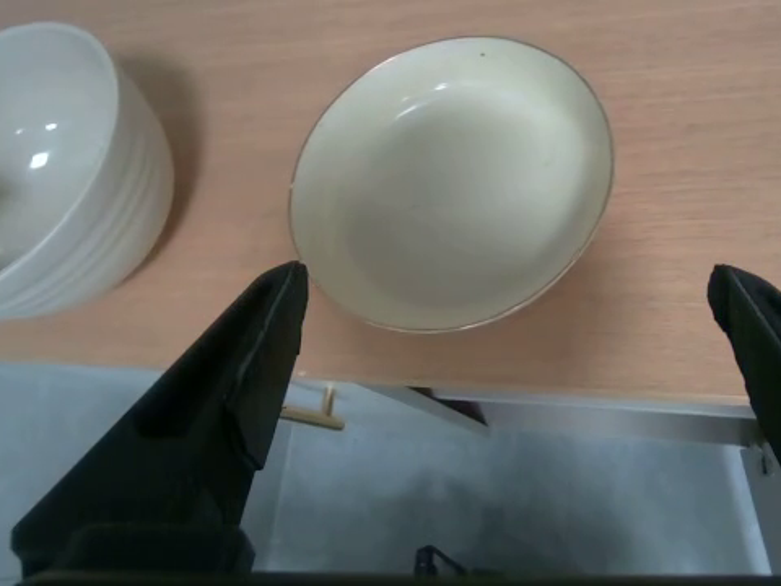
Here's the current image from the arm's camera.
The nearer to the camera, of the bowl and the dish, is the dish.
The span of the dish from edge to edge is 14 cm.
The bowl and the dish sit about 25 cm from each other.
